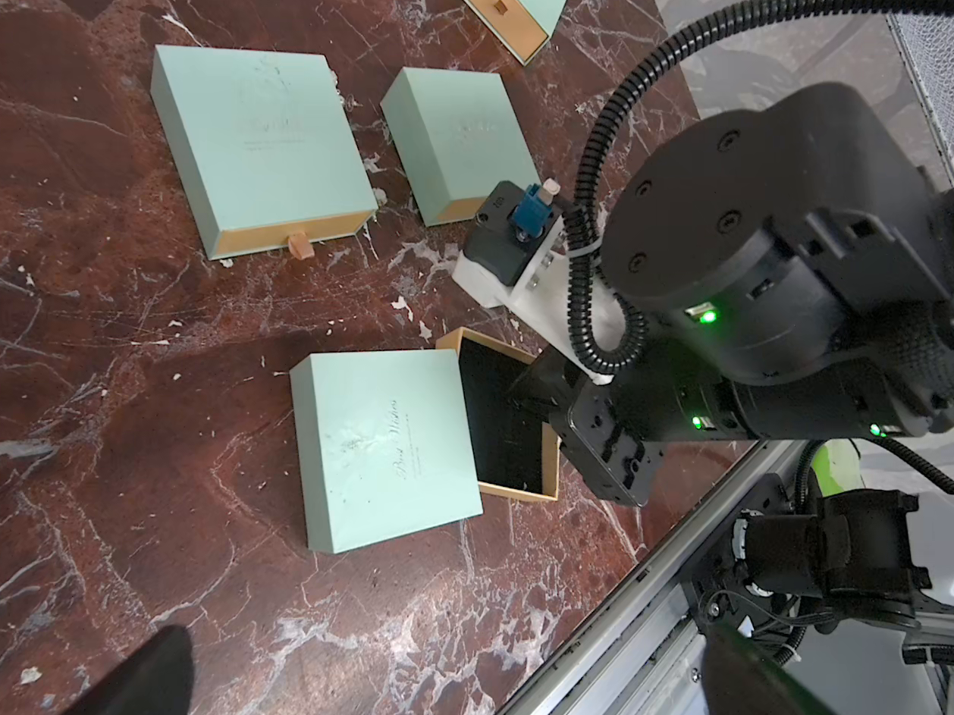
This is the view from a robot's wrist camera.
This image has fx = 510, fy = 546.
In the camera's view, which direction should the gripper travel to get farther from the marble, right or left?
Right.
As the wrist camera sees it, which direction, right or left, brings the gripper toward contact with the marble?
Left.
